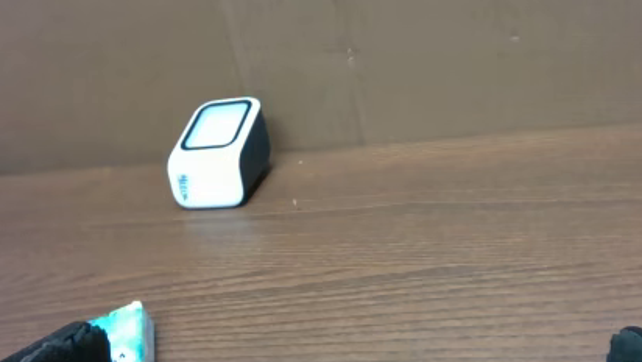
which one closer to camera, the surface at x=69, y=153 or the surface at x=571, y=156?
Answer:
the surface at x=571, y=156
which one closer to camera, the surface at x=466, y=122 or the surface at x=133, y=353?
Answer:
the surface at x=133, y=353
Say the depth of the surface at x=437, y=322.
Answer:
about 13.8 in
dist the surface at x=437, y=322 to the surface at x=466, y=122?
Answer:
about 12.5 in
